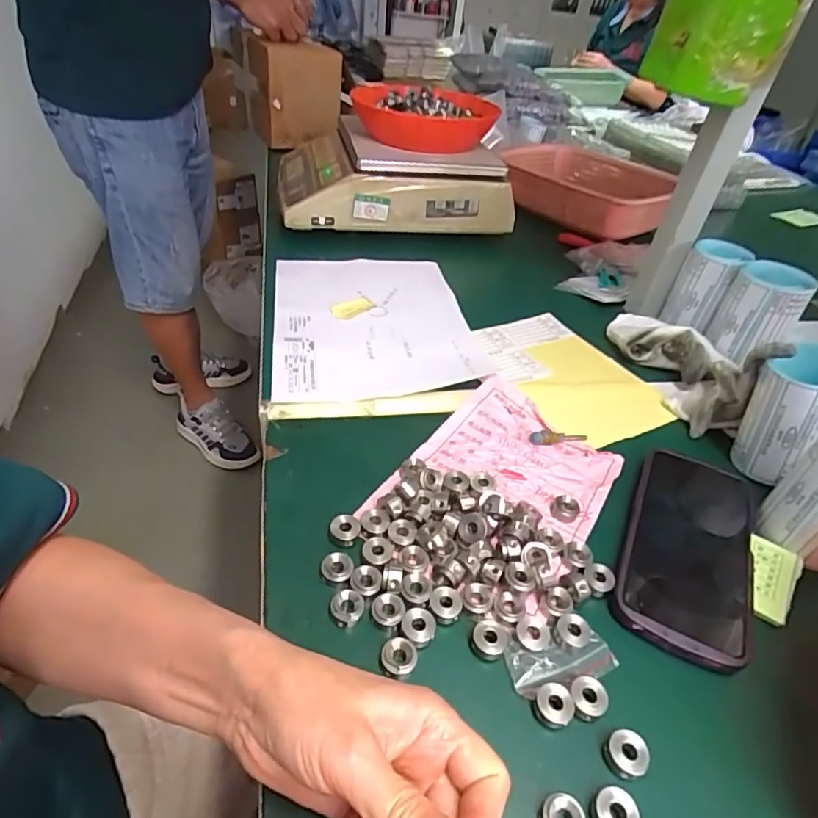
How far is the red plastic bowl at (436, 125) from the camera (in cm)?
72.4
